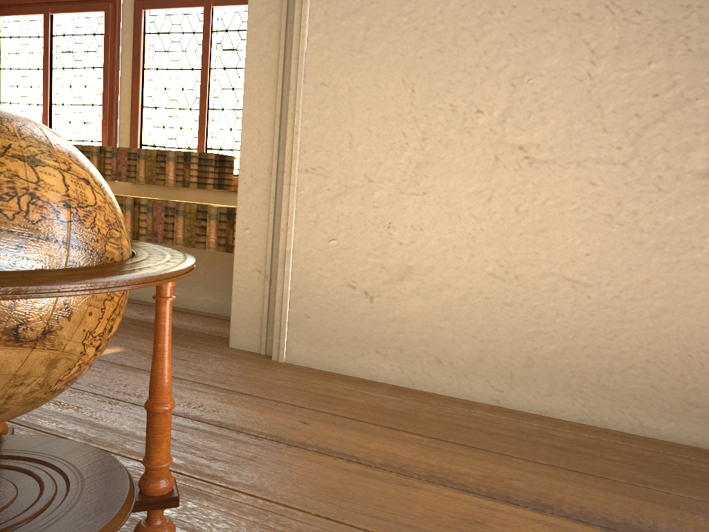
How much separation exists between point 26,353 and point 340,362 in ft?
9.20

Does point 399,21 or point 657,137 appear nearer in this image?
point 657,137

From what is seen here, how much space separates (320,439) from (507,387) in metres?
1.30

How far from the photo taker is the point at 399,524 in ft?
7.60

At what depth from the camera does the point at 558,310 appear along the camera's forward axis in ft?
11.7

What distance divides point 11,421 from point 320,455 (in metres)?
1.50

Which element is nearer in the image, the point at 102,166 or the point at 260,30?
the point at 260,30

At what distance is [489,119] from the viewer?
363 centimetres

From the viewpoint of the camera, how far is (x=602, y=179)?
11.2 ft

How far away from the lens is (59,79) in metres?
6.18

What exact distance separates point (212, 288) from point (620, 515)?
13.5 feet

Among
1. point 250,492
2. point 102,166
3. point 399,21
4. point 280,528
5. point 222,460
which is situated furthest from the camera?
point 102,166

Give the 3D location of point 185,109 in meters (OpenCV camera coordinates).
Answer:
(-1.55, -1.54, 5.62)

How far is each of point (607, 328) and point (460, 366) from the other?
0.89 metres

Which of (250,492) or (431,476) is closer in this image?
(250,492)

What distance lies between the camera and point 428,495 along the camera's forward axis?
2556 millimetres

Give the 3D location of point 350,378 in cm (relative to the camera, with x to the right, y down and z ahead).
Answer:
(-3, 67, 408)

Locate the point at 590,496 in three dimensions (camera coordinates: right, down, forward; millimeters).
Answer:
(1026, 949, 2673)

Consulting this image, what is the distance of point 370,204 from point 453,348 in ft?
3.49

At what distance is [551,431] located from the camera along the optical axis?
135 inches

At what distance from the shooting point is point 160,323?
6.30 ft

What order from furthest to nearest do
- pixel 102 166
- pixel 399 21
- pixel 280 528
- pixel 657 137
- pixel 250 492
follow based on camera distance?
1. pixel 102 166
2. pixel 399 21
3. pixel 657 137
4. pixel 250 492
5. pixel 280 528

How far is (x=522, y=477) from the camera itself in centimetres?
280
